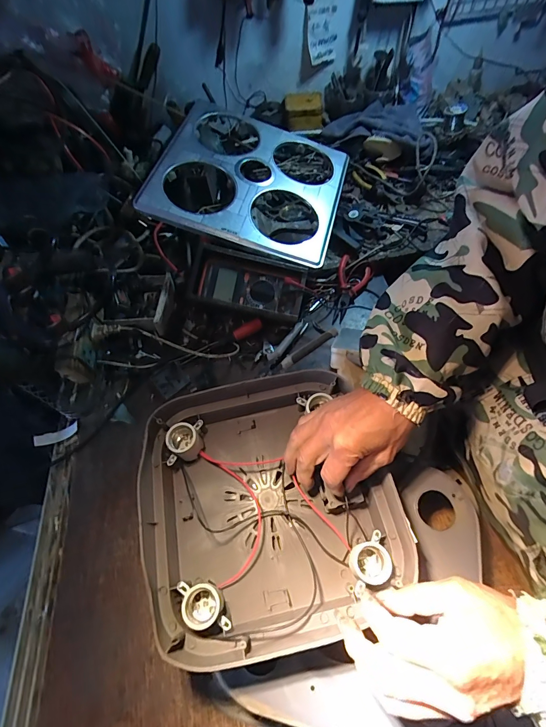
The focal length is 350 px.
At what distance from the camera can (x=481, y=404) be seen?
395mm

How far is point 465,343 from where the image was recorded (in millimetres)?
326

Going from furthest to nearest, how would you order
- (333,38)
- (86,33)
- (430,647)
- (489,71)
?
(489,71) > (333,38) > (86,33) > (430,647)

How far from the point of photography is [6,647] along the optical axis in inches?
39.63

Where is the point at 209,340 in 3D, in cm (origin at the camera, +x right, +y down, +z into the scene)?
(-11.7, -4.2, 65.1)

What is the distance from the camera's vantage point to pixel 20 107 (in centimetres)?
66.9

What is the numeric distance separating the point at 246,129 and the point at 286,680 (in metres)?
1.122

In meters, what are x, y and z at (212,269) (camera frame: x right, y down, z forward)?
(-0.108, -0.168, 0.633)

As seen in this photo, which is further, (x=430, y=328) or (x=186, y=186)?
(x=186, y=186)

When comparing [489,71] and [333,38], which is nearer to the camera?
[333,38]

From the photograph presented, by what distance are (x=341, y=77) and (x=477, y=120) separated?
15.12 inches

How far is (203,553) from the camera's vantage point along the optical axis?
1.298 feet

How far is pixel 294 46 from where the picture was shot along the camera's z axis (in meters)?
0.906

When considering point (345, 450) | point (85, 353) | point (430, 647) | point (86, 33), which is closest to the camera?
point (430, 647)

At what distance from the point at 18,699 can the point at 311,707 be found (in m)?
0.347

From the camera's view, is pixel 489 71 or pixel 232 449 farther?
pixel 489 71

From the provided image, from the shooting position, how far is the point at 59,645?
0.423m

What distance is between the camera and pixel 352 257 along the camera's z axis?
717mm

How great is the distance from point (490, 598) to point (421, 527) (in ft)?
0.451

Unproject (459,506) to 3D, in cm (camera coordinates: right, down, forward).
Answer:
(21.7, 16.7, 41.2)

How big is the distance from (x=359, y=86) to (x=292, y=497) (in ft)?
3.627

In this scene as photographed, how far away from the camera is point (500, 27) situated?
37.30 inches

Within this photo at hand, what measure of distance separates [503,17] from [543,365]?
1.143 meters
